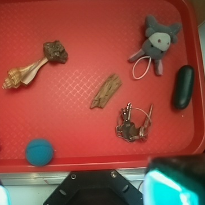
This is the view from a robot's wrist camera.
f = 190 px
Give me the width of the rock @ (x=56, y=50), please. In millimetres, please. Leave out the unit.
35
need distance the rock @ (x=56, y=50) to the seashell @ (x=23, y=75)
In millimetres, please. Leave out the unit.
61
